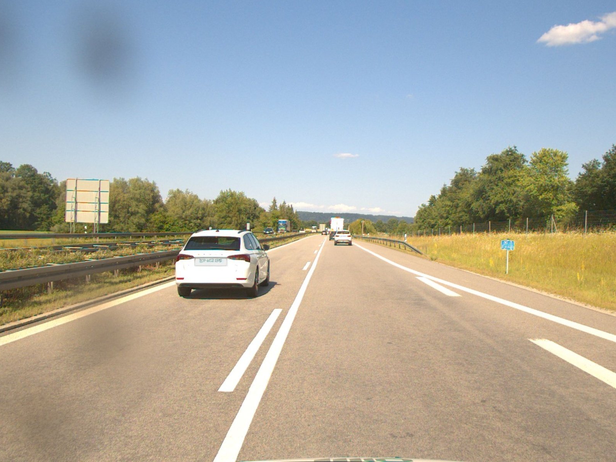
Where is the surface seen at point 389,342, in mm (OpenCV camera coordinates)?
(1123, 1469, 8557)

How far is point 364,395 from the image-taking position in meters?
5.73

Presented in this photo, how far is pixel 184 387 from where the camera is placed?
20.0 ft

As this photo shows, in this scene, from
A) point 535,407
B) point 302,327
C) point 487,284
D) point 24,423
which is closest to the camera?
point 24,423

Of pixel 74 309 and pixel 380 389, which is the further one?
pixel 74 309

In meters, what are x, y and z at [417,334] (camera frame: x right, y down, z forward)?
(1.61, 1.45, 9.11)

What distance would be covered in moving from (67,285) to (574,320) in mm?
10703

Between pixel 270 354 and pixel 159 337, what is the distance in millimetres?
2052

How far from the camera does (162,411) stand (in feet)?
17.2

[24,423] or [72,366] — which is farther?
[72,366]

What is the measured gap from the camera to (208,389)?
237 inches

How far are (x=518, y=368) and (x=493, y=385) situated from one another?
3.28 feet

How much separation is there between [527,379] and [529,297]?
8.58 metres

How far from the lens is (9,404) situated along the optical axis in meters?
5.55

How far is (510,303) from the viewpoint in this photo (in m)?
13.5

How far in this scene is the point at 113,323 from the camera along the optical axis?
10178 mm

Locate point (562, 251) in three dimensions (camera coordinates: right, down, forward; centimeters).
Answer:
(1159, 91, 2791)

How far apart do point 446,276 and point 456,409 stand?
52.2ft

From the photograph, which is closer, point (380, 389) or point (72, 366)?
point (380, 389)

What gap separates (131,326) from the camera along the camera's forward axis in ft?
32.3

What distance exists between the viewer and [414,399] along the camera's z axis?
221 inches

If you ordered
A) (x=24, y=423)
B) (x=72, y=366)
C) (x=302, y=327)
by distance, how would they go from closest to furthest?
(x=24, y=423), (x=72, y=366), (x=302, y=327)

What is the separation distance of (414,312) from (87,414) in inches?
298
